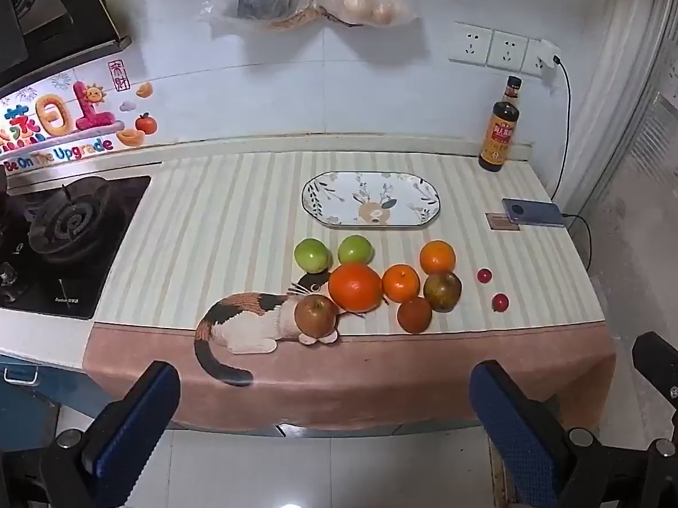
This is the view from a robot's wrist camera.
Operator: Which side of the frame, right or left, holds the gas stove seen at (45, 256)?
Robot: left
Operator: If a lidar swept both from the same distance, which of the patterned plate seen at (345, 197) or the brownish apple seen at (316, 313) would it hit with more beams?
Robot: the patterned plate
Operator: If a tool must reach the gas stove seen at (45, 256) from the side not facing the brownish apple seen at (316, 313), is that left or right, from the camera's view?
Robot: left
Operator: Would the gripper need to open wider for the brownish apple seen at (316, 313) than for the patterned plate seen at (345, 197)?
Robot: no
